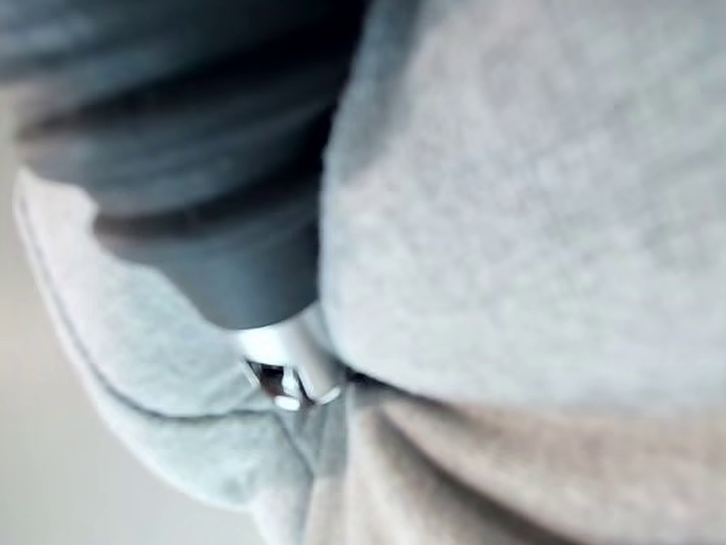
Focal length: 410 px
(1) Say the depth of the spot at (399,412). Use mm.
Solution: 74 mm.
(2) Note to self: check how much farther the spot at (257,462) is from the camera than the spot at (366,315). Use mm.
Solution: 26 mm.
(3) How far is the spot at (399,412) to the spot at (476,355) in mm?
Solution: 20 mm.
